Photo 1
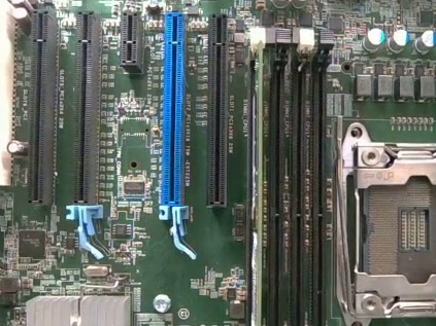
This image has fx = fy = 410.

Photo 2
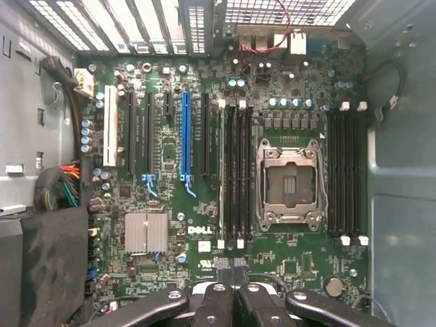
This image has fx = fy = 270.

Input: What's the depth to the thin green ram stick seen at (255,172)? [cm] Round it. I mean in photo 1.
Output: Around 18 cm.
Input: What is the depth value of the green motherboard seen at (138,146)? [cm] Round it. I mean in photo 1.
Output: Around 20 cm.
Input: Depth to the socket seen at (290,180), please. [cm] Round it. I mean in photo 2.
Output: Around 30 cm.
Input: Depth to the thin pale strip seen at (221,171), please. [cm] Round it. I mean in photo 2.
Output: Around 30 cm.
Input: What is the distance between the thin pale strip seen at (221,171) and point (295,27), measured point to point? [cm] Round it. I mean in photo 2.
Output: Around 17 cm.
